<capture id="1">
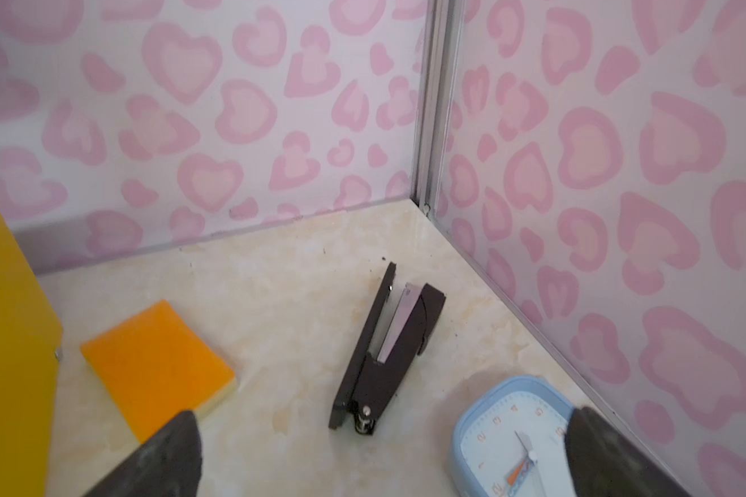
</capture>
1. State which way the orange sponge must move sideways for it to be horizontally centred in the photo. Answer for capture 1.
right
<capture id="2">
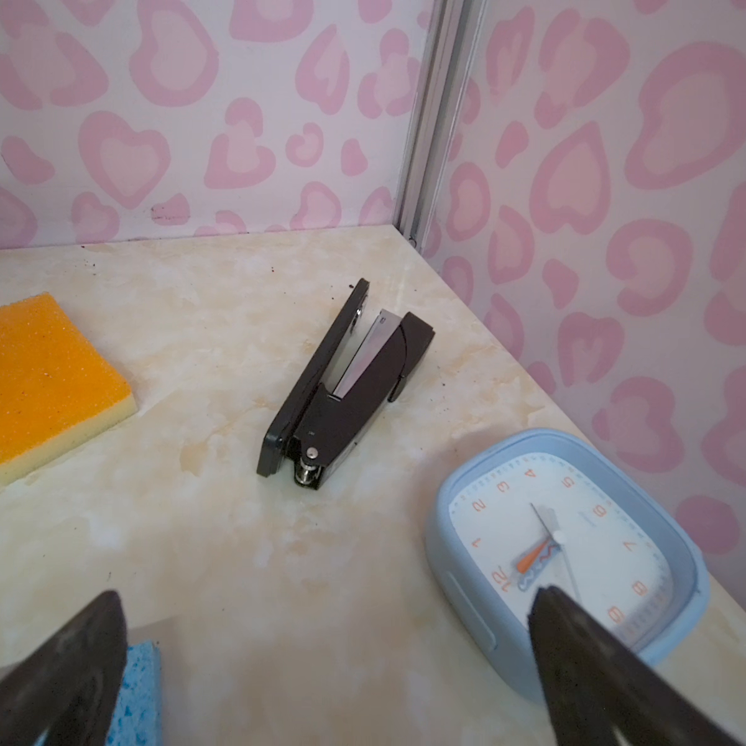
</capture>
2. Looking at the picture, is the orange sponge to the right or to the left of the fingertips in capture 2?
left
